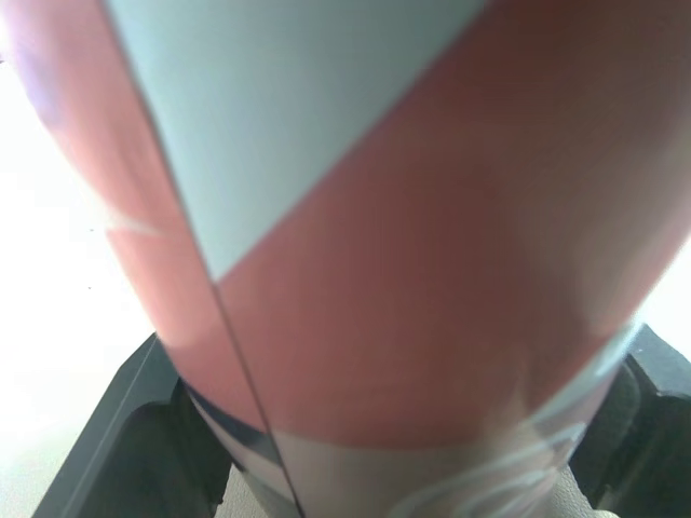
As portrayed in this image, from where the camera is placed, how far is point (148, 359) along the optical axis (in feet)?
0.216

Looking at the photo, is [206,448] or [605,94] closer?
[605,94]

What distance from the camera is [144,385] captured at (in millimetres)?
62

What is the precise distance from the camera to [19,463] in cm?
9.1

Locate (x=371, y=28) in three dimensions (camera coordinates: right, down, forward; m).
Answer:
(0.002, -0.020, 0.036)

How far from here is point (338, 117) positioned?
40 millimetres

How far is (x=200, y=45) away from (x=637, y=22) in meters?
0.039

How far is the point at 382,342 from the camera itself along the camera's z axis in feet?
0.167

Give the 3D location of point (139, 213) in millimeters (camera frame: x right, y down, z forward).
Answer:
(-25, -6, 51)

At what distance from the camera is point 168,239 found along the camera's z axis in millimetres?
51

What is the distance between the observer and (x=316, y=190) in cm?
4.3

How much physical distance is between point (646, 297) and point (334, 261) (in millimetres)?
44

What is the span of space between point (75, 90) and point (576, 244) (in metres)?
0.057

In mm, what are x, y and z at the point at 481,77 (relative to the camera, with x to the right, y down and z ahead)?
(12, -16, 38)

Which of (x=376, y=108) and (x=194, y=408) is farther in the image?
(x=194, y=408)

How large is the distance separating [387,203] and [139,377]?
4.7 cm

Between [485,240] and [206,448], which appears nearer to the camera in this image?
[485,240]

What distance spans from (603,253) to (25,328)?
14.6cm

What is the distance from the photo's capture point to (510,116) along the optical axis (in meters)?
0.039

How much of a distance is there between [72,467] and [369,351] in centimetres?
4.2

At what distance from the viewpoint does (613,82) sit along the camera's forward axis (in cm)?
3.9
